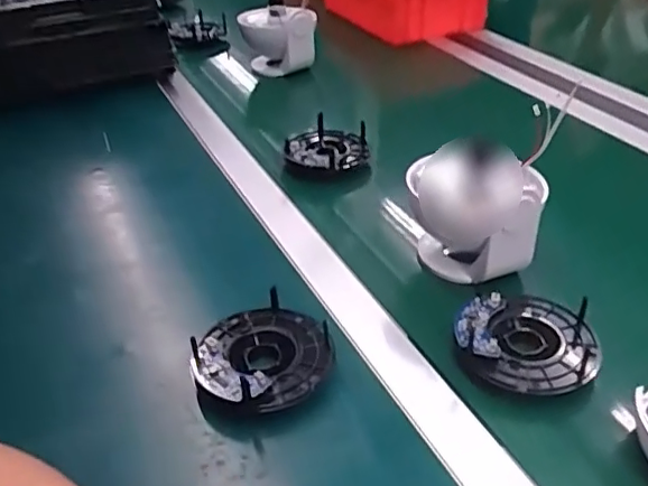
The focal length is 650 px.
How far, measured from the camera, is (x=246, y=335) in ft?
1.622

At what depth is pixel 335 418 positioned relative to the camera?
439 mm

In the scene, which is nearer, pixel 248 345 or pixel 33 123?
pixel 248 345

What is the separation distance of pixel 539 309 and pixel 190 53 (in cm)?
79.8

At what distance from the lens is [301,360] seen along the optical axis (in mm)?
465

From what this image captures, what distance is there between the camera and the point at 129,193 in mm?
781

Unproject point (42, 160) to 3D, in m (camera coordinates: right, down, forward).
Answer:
(-0.370, -0.108, 0.848)

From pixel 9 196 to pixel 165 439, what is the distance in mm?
582

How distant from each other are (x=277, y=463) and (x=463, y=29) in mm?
872

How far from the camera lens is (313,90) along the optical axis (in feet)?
3.211

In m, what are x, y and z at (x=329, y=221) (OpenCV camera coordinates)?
(0.006, -0.024, 0.708)

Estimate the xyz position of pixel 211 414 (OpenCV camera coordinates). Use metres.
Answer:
(-0.078, 0.118, 0.445)

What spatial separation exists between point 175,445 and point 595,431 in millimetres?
280

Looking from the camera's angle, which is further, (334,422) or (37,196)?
(37,196)

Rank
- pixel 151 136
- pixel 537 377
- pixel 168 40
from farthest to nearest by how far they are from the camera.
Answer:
pixel 168 40 → pixel 151 136 → pixel 537 377

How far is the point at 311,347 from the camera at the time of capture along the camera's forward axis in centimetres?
47.5

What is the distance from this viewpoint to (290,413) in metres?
0.441

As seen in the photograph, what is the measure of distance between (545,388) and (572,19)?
142.8 centimetres

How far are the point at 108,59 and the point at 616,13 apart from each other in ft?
4.007

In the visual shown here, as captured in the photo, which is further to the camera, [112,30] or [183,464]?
[112,30]

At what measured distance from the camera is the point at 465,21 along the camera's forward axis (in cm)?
107.0

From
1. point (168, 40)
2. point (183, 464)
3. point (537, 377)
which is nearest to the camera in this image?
point (183, 464)

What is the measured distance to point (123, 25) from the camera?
35.17 inches
